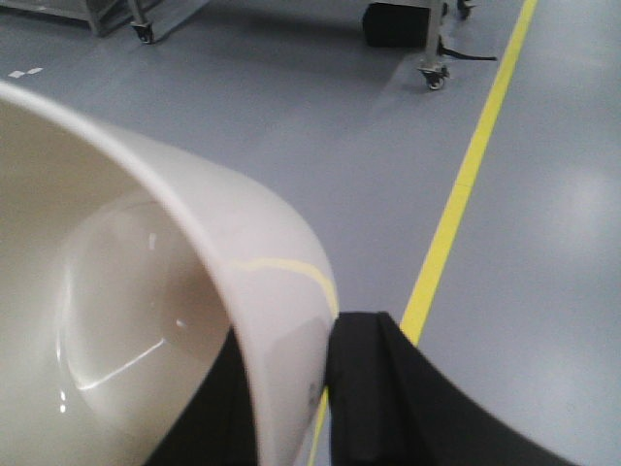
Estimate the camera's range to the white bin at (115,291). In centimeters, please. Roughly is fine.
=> 17 centimetres
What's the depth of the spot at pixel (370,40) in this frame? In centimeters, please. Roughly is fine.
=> 224 centimetres
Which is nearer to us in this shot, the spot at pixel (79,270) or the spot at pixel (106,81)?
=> The spot at pixel (79,270)
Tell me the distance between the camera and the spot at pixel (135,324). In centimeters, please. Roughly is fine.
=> 17 centimetres
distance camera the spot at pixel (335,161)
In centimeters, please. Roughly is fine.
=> 171 centimetres
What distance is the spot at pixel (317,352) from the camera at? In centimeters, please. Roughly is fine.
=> 10 centimetres
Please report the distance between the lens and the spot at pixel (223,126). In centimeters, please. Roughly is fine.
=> 188 centimetres
